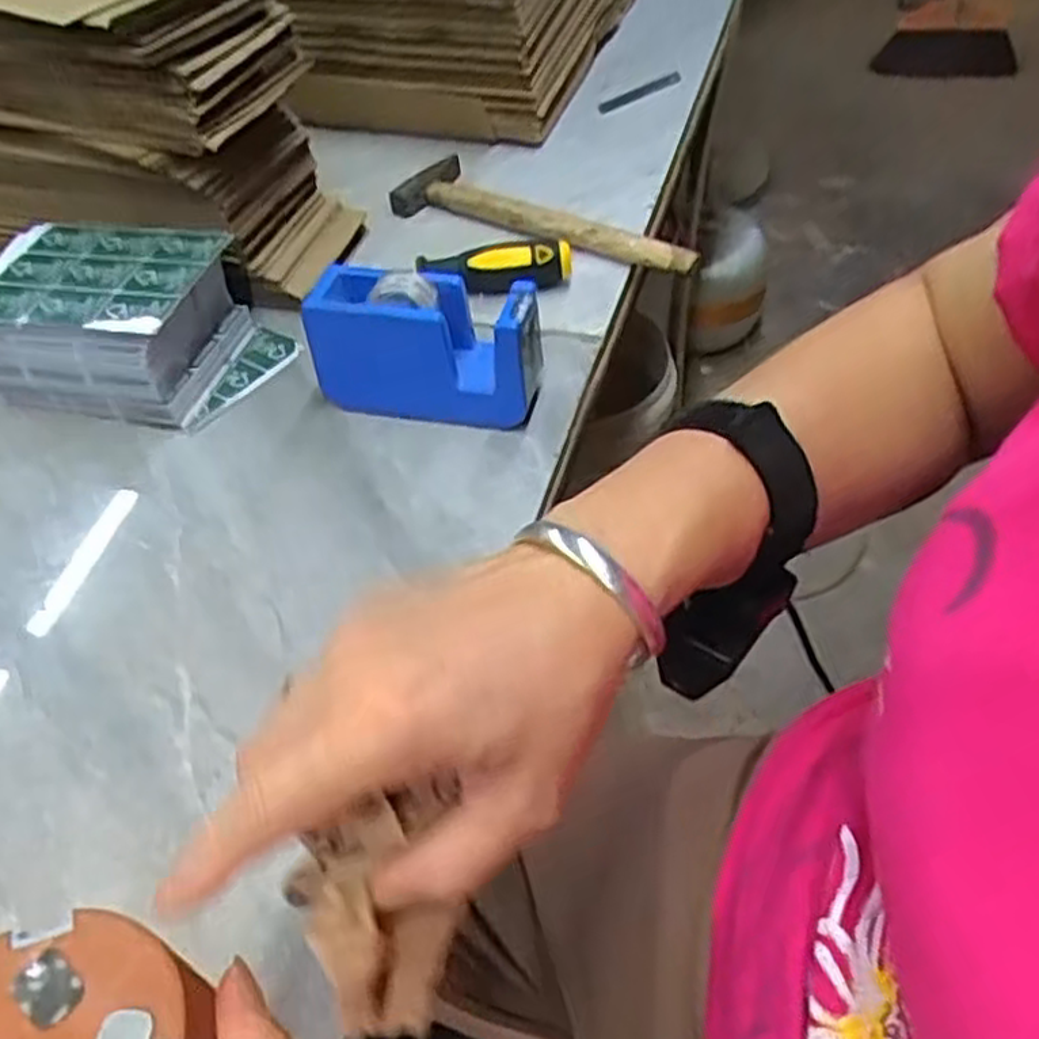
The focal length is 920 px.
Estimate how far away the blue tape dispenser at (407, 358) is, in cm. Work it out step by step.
Opposite edges: (303, 330), (542, 352)
Real span parallel to the image plane ≈ 14.1 cm
Apparent span = sqrt((542 - 303)^2 + (352 - 330)^2) = 240 px
Depth = focal length * real span / apparent span = 920 * 14.1 / 240 = 54.0 cm
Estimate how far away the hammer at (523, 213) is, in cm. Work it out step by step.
Opposite edges: (392, 190), (697, 254)
Real span parallel to the image plane ≈ 23.0 cm
Apparent span = sqrt((697 - 392)^2 + (254 - 190)^2) = 312 px
Depth = focal length * real span / apparent span = 920 * 23.0 / 312 = 67.8 cm
